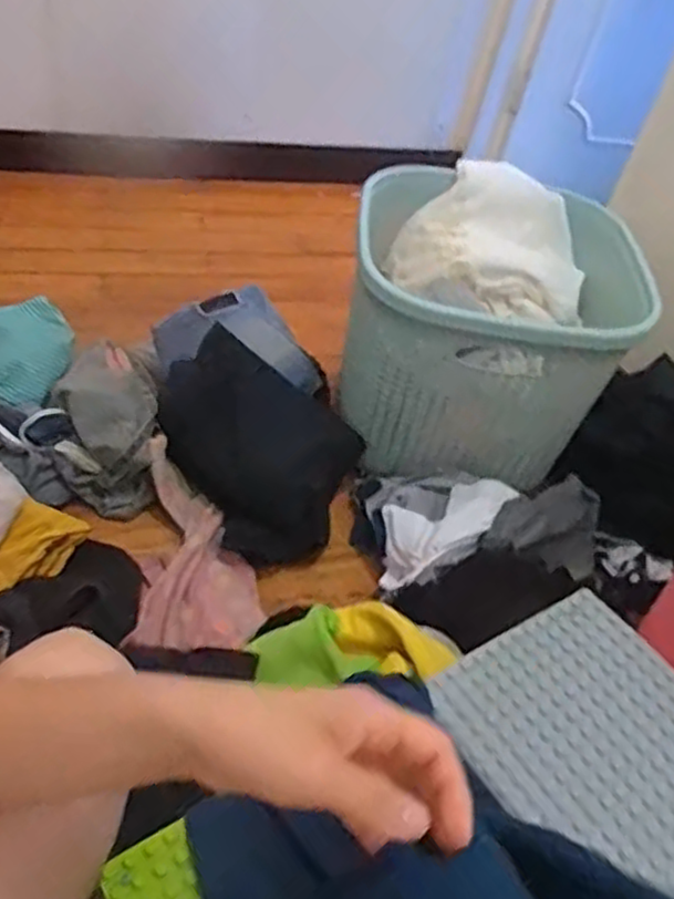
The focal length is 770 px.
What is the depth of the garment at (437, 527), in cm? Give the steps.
Edges: (354, 496), (520, 496)
Actual size ~ 23.8 cm
Apparent size = 520 - 354 = 166 px
Distance = focal length * actual size / apparent size = 770 * 23.8 / 166 = 110.4 cm
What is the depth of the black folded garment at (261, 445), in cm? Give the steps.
Edges: (160, 388), (329, 513)
Actual size ~ 31.9 cm
Apparent size = sqrt((329 - 160)**2 + (513 - 388)**2) = 210 px
Distance = focal length * actual size / apparent size = 770 * 31.9 / 210 = 117.0 cm
